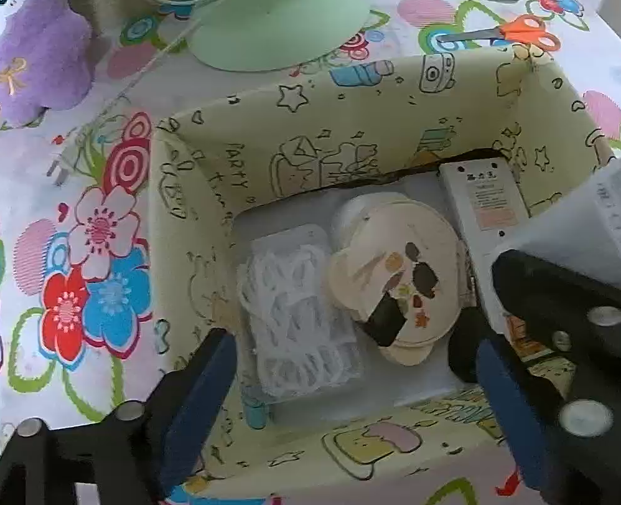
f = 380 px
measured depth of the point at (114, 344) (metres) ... 0.23
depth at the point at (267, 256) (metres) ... 0.21
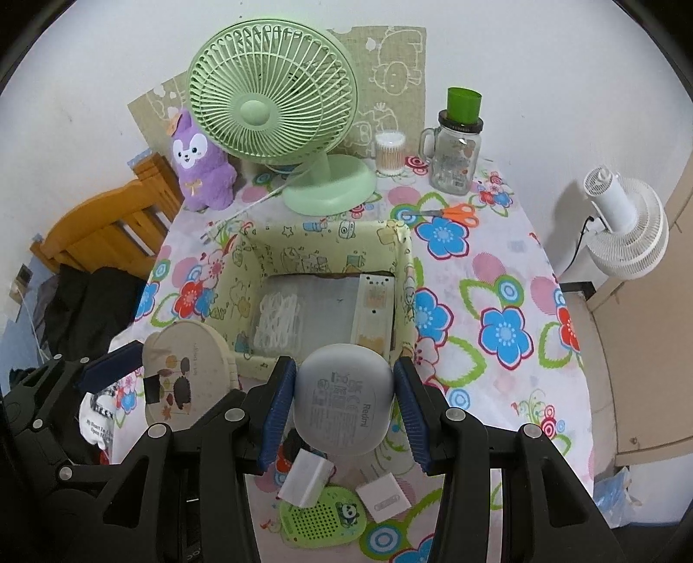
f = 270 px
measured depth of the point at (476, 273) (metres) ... 0.34
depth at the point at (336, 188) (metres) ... 0.44
